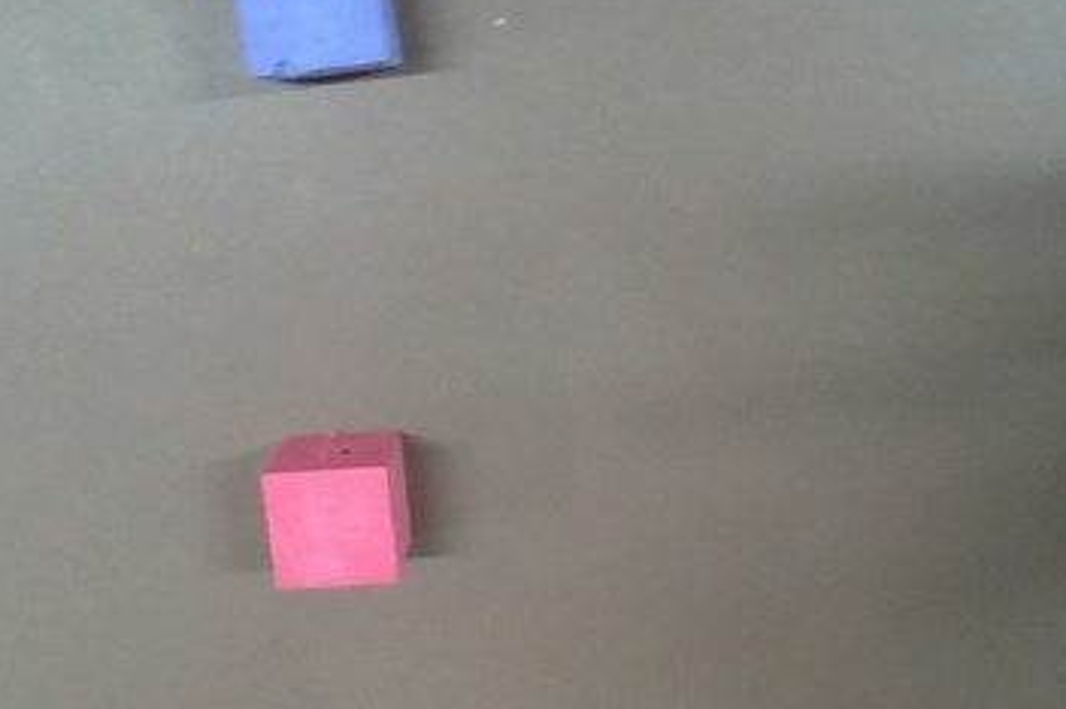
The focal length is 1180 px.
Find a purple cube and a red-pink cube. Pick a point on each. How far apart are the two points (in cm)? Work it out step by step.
Purple cube: at (316, 1), depth ≈ 49.9 cm
Red-pink cube: at (340, 510), depth ≈ 55.7 cm
Gap in the image plane ≈ 22.1 cm
Depth gap = 55.7 − 49.9 = 5.8 cm
Total distance = √(gap in the image plane² + depth gap²) = √(22.1² + 5.8²) = 22.8 cm
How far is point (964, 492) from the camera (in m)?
0.604
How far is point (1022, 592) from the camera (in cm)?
61.7
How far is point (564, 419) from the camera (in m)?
0.602
